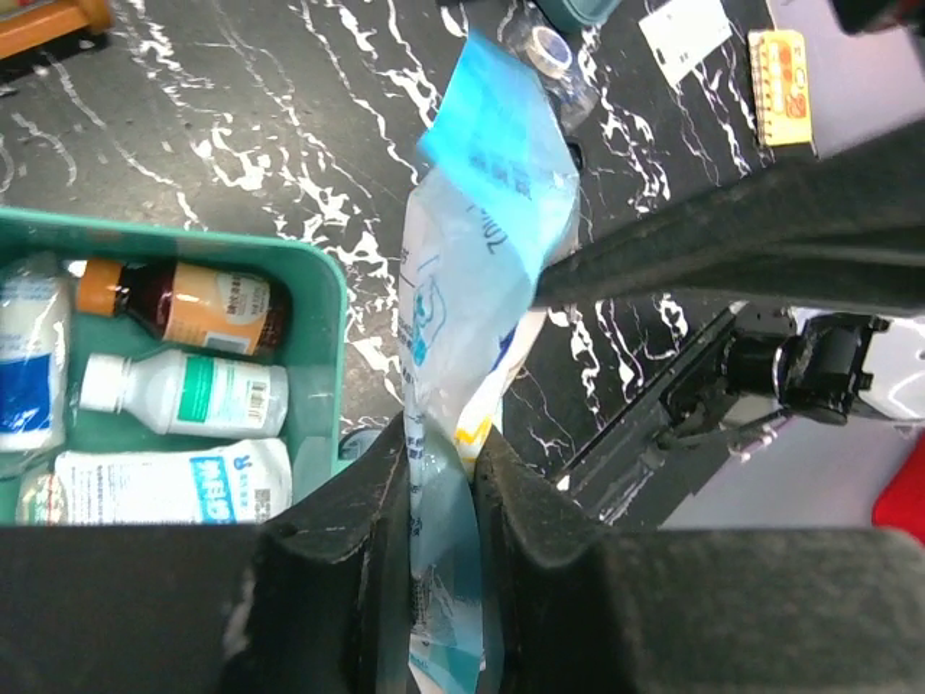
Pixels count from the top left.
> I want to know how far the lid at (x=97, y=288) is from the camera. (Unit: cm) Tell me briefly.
Along the camera's viewing axis, the lid at (x=97, y=288) is 27.7 cm out.
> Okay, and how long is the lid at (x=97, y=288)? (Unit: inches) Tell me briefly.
The real-world length of the lid at (x=97, y=288) comes to approximately 1.1 in.
